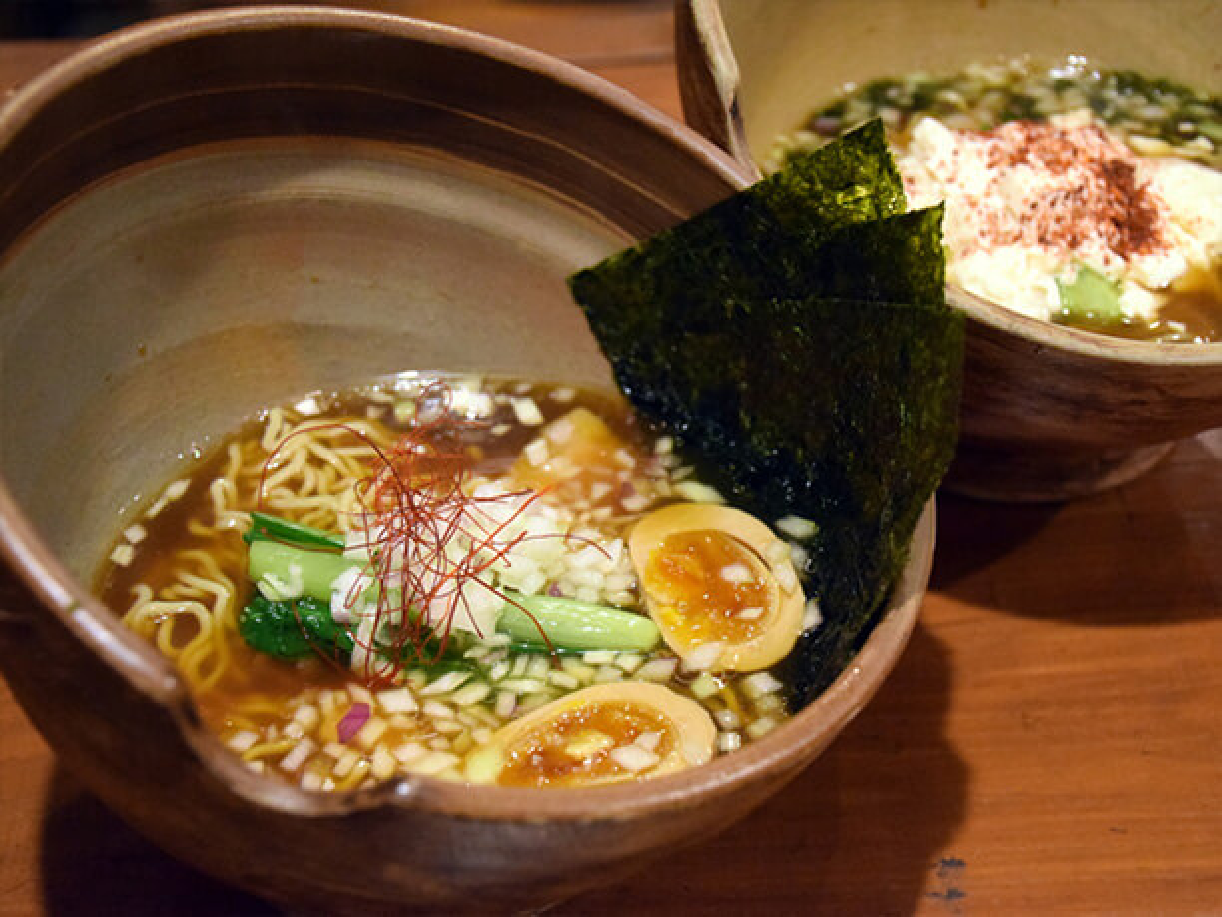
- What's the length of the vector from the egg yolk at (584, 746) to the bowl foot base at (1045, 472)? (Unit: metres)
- 0.156 metres
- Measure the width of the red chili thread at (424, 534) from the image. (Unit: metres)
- 0.061 metres
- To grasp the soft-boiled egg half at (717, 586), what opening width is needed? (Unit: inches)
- 1.7 inches
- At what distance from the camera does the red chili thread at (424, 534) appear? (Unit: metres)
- 0.408 metres
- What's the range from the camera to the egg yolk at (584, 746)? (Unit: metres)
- 0.359 metres
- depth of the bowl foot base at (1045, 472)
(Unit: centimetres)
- 45.2 centimetres
